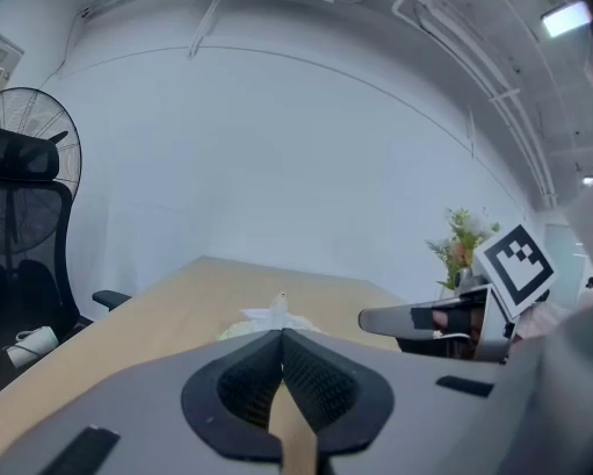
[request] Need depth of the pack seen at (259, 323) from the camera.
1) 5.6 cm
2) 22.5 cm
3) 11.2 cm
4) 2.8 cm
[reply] 2
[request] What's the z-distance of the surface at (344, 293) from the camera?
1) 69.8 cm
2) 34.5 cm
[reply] 1
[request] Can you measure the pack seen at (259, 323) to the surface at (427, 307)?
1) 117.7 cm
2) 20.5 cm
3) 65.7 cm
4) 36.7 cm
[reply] 2
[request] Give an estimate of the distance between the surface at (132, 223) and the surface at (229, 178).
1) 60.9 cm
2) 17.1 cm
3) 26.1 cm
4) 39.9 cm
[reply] 1
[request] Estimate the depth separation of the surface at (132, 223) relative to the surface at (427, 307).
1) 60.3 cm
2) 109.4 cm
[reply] 1
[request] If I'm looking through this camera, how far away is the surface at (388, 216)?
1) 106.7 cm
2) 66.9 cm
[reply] 1
